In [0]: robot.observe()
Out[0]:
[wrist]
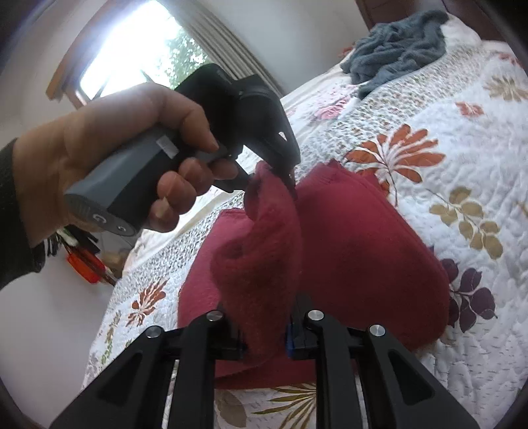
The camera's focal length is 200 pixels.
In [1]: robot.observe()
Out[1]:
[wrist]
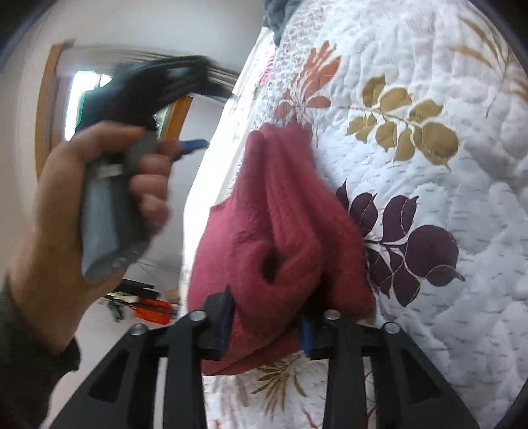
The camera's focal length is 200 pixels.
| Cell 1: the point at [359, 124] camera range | 12.6 centimeters |
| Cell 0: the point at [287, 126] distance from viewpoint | 22.0 centimeters |
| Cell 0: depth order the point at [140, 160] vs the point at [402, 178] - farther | the point at [402, 178] |
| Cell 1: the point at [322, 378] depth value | 10.4 centimeters |
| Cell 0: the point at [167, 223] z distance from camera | 12.7 centimeters |
